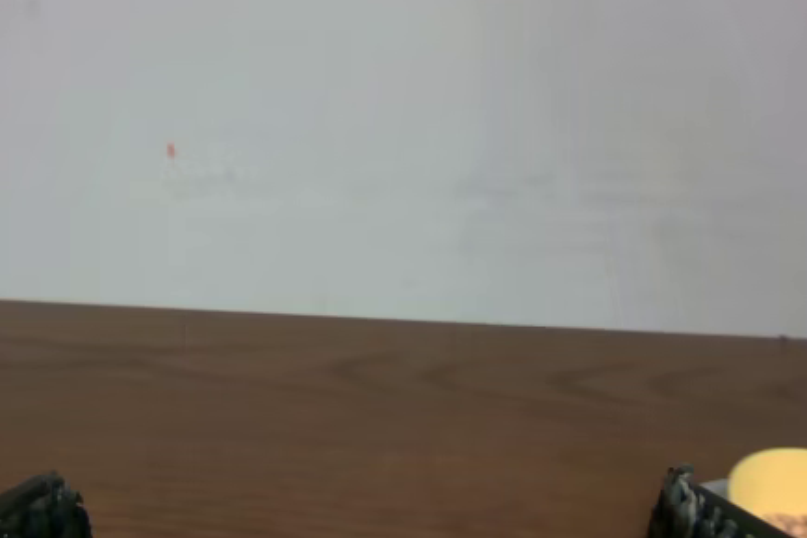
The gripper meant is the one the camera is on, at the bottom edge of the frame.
Prompt: What's the along-axis gap between the gripper tips and the pale yellow bowl at (794, 481)? Use a full sentence.
Response: Along the gripper's pointing direction, the pale yellow bowl at (794, 481) lies ahead of the fingertips by 181 mm.

Prompt: how far sideways is the pale yellow bowl at (794, 481) from the tool tip
Use a full sentence.
Response: Laterally, the pale yellow bowl at (794, 481) lies away from the gripper tips by 231 mm right.

